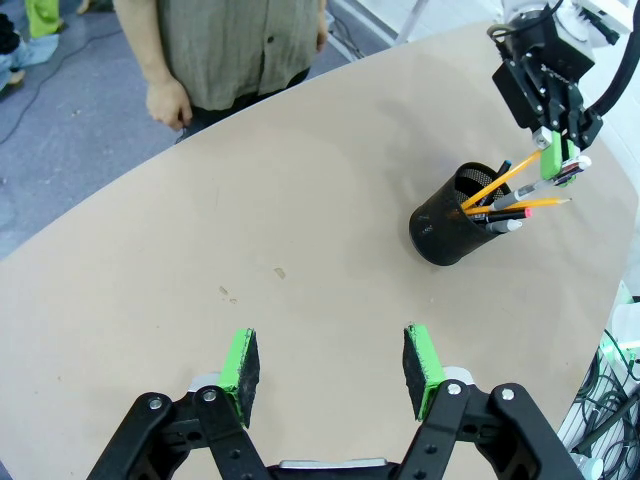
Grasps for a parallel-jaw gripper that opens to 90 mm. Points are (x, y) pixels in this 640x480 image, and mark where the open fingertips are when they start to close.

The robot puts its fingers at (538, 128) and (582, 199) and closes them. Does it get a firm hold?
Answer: Yes

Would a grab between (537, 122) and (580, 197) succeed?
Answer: Yes

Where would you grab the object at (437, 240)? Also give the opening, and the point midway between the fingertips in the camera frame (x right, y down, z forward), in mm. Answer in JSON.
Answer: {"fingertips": [[552, 157], [576, 192]], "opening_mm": 37, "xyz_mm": [208, -59, 254]}

